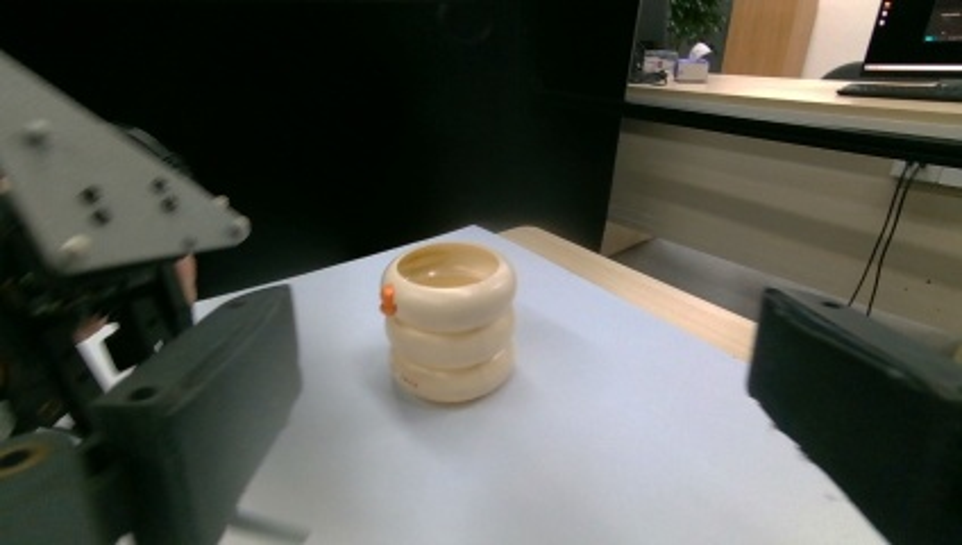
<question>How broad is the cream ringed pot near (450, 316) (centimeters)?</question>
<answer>9.4 cm</answer>
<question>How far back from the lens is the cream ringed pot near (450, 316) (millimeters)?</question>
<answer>335 mm</answer>
